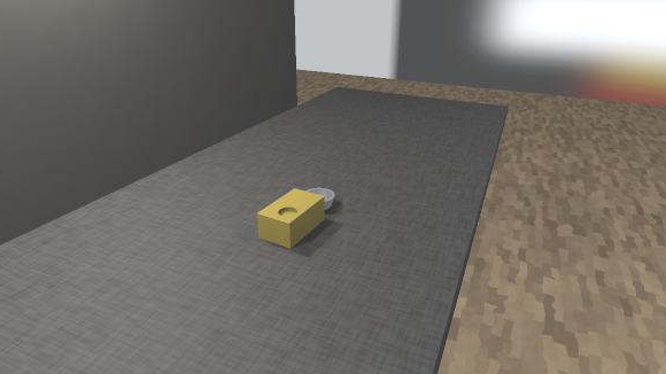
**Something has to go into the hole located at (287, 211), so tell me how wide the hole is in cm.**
2.7

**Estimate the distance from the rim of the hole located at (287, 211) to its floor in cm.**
0.6

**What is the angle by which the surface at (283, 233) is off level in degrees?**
90

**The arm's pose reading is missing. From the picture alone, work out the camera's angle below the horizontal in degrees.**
26

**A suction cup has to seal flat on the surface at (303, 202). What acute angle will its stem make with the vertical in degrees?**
1

